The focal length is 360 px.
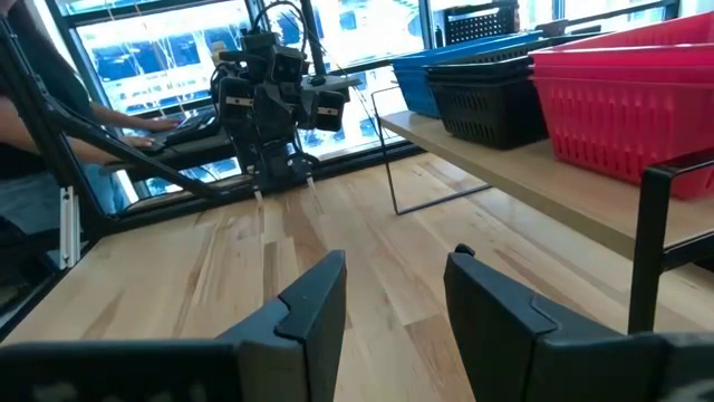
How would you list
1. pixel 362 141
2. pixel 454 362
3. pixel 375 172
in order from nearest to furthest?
1. pixel 454 362
2. pixel 375 172
3. pixel 362 141

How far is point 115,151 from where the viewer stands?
2.135 feet

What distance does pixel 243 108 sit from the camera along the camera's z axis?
1.777 feet

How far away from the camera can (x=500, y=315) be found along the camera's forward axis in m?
0.071

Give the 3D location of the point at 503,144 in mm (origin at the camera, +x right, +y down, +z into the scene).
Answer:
(109, -45, 278)

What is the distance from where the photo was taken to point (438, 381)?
279 millimetres

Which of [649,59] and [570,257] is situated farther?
[570,257]

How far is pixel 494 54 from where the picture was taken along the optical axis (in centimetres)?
36.6

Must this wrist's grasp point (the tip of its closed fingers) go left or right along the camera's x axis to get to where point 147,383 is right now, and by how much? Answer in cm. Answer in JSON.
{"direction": "left", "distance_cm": 3.2}

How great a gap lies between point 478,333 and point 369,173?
2.183 feet

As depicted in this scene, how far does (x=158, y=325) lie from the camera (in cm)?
40.0

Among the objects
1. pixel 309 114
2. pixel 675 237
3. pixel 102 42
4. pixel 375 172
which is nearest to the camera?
pixel 675 237

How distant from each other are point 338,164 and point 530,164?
57.1 cm

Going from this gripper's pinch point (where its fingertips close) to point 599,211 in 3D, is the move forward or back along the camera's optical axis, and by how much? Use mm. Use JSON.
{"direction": "forward", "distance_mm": 68}

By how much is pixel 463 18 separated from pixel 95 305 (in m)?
2.476

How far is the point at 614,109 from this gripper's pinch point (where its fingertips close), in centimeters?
15.1

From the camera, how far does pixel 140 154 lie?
67.2 cm

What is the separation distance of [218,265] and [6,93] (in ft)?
1.510

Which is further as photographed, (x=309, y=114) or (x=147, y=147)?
(x=147, y=147)

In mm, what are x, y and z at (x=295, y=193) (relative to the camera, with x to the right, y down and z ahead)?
(-132, -17, 709)

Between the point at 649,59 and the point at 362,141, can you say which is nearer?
the point at 649,59

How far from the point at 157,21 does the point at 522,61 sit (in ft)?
12.530

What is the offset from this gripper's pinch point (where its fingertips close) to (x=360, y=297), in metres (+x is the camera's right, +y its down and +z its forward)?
(-0.012, 0.083, 0.278)

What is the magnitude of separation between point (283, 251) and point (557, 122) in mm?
384

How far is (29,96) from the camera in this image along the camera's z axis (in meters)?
0.581

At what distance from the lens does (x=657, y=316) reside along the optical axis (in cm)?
29.7

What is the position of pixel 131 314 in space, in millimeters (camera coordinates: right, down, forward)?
(-279, 135, 431)
